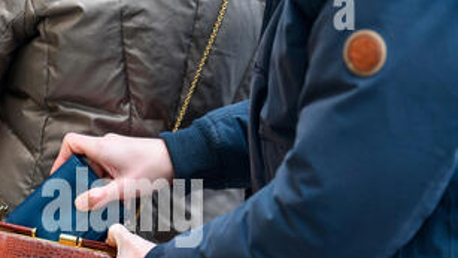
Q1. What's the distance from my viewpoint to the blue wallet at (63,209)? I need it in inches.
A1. That's 66.0 inches.

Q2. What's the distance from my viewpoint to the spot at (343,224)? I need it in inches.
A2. That's 52.1 inches.

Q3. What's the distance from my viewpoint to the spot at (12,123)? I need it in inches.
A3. That's 69.0 inches.

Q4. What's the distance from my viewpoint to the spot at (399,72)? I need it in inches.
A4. That's 50.6 inches.

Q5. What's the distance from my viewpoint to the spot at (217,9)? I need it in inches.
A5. That's 66.4 inches.

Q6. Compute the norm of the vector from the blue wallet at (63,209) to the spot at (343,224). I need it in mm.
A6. The distance is about 455 millimetres.

